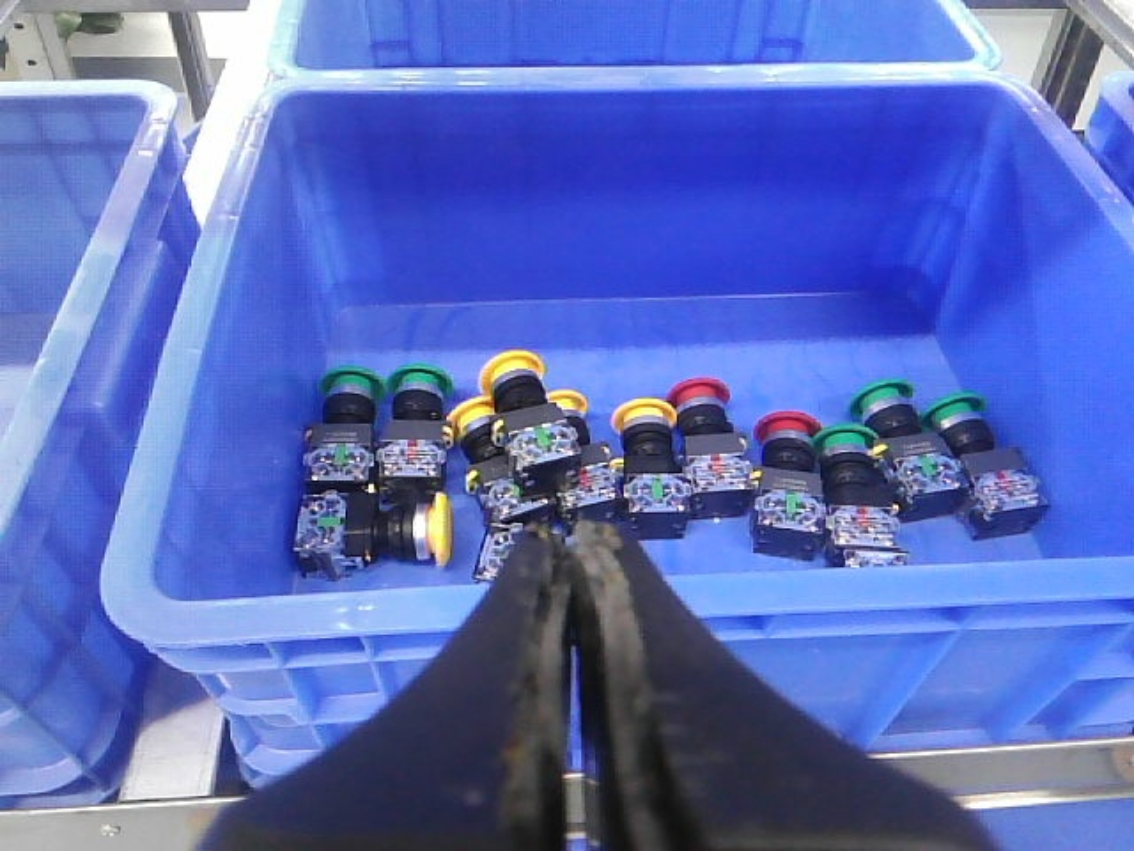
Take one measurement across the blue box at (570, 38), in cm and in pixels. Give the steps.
Real size ≈ 42.2 cm
Opposite edges: (275, 38), (989, 38)
Size in the image = 989 − 275 = 714 px
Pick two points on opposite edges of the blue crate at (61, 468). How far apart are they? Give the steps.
Real size ≈ 34.4 cm
Opposite edges: (98, 84), (98, 798)
Size in the image = 798 − 84 = 714 px
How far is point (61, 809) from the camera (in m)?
0.356
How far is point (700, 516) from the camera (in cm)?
48.0
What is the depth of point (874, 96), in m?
0.492
